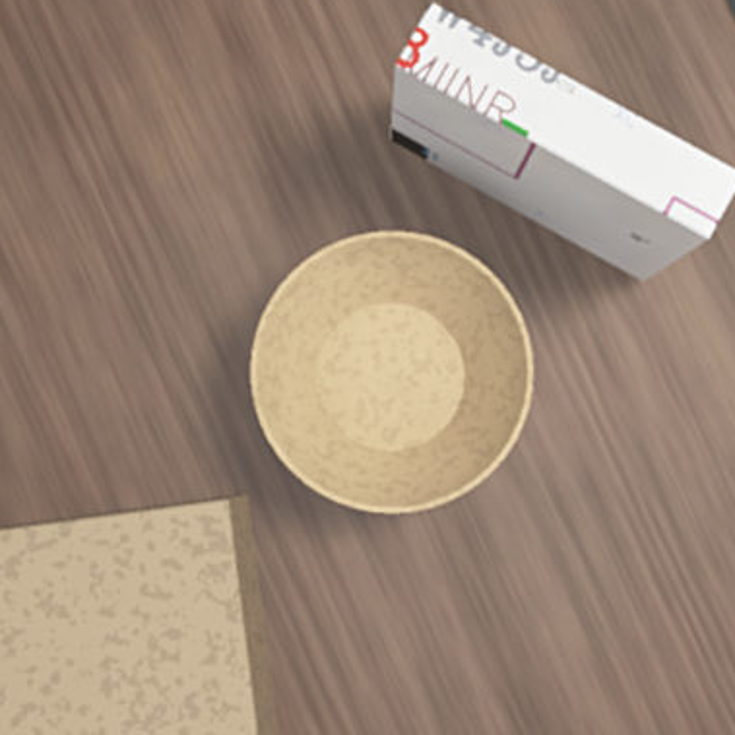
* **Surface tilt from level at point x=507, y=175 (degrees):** 90
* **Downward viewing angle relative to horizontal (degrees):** 85
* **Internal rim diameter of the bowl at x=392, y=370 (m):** 0.092
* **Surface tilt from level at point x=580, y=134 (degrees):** 0
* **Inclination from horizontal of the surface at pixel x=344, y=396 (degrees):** 0
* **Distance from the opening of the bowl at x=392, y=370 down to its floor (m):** 0.027
